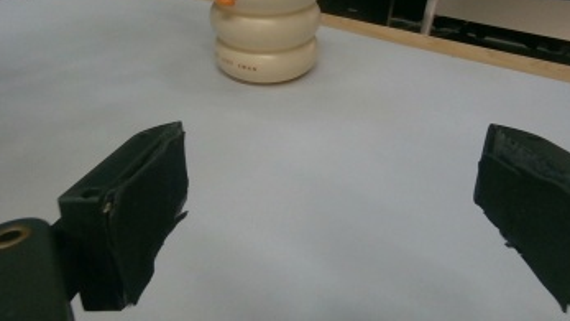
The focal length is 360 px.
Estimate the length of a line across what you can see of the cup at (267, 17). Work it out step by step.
Physical span ≈ 9.4 cm
Edge pixels: (211, 17), (319, 17)
Span in the image = 319 − 211 = 108 px
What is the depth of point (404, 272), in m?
0.182
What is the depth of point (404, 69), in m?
0.362
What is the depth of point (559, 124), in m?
0.290
